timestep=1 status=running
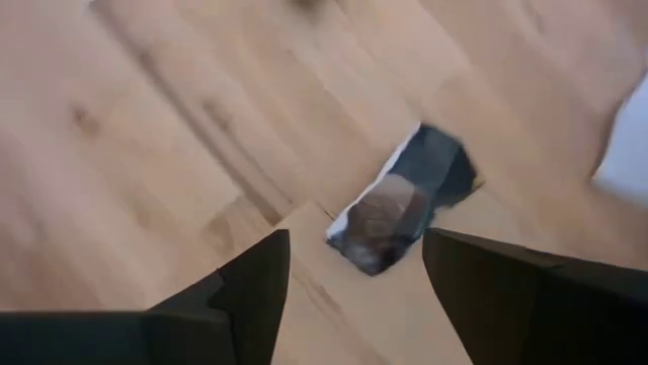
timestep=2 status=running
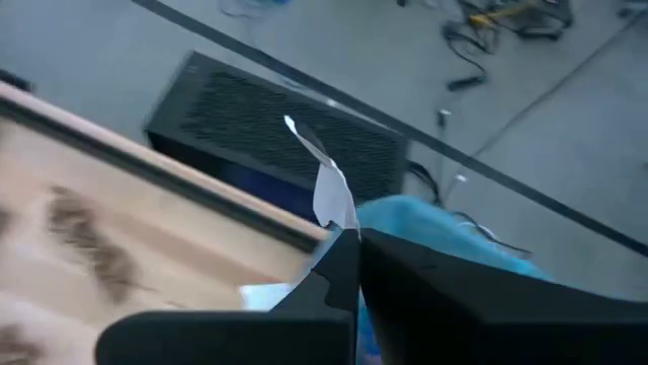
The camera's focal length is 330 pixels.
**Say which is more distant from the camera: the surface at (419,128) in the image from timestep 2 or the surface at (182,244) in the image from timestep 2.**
the surface at (419,128) in the image from timestep 2

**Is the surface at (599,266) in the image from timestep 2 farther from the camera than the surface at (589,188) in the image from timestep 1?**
yes

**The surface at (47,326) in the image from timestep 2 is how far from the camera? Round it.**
~37 cm

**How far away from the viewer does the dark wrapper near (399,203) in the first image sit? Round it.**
~21 cm

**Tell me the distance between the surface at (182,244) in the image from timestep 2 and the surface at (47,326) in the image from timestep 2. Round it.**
~16 cm

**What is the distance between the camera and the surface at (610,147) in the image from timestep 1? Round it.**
~23 cm

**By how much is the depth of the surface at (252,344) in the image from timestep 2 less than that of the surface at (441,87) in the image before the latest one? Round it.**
18 cm

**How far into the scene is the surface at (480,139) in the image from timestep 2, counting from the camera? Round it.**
~177 cm

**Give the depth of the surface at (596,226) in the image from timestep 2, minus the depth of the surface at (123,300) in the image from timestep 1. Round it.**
157 cm

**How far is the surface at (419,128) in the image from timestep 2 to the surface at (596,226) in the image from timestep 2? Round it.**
~115 cm

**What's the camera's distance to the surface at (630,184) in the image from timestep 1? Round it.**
~23 cm

